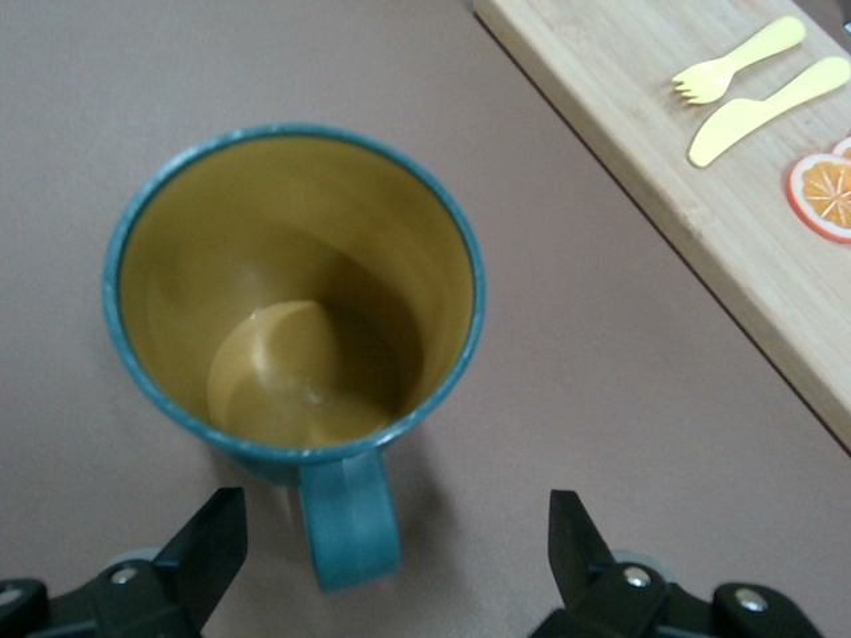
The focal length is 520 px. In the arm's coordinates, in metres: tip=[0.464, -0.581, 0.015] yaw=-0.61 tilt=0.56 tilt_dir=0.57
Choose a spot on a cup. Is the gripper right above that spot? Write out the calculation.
Cup: at (294, 273)
Going straight down, the gripper lands at: (386, 524)
Gap right in the image ≈ -0.039 m
Gap up in the image ≈ 0.082 m
Image right, in the arm's axes = (cos(yaw), sin(yaw)) = (cos(-0.61), sin(-0.61)) = (0.820, -0.573)
Image up, in the arm's axes = (-sin(yaw), cos(yaw)) = (0.573, 0.820)
Move = gap right × image right + gap up × image up = -0.039 × (0.820, -0.573) + 0.082 × (0.573, 0.820) = (0.015, 0.090) m
New position = tip + move = (0.464, -0.581) + (0.015, 0.090) = (0.479, -0.491) m
Distance to move = √(0.015² + 0.090²) = 0.091 m
Lined up (within 0.02 m)? 0.091 ≥ 0.02, so no
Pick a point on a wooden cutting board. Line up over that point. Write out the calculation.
Wooden cutting board: at (604, 59)
Going straight down, the gripper lands at: (386, 524)
Gap right in the image ≈ 0.121 m
Gap up in the image ≈ 0.251 m
Image right, in the arm's axes = (cos(yaw), sin(yaw)) = (cos(-0.61), sin(-0.61)) = (0.820, -0.573)
Image up, in the arm's axes = (-sin(yaw), cos(yaw)) = (0.573, 0.820)
Move = gap right × image right + gap up × image up = 0.121 × (0.820, -0.573) + 0.251 × (0.573, 0.820) = (0.243, 0.136) m
New position = tip + move = (0.464, -0.581) + (0.243, 0.136) = (0.707, -0.445) m
Distance to move = √(0.243² + 0.136²) = 0.278 m
Lined up already (within 0.02 m)? 0.278 ≥ 0.02, so no
